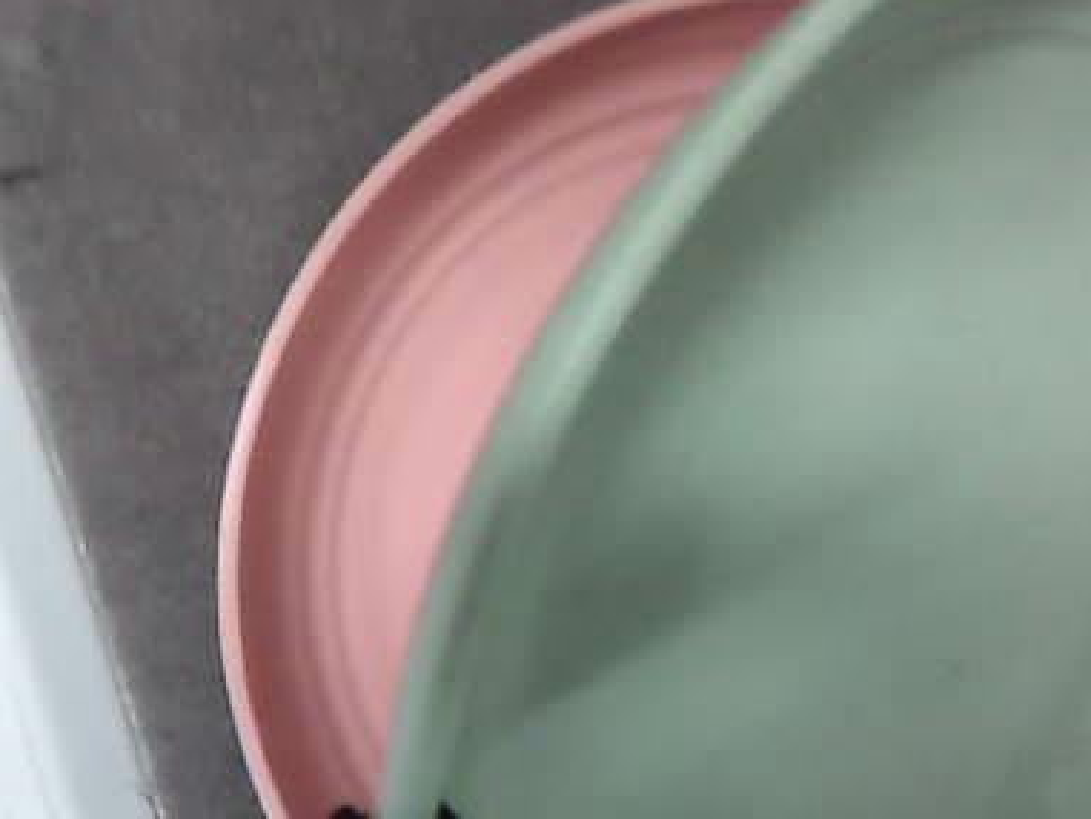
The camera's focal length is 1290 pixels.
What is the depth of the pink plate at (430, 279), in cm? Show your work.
True size ≈ 14.0 cm
Opposite edges: (236, 723), (624, 5)
Apparent size = √((624 - 236)² + (723 - 5)²) = 816 px
Distance = focal length · true size / apparent size = 1290 · 14.0 / 816 = 22.1 cm
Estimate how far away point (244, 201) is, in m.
0.243
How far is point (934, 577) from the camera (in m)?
0.166
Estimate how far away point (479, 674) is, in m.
0.127
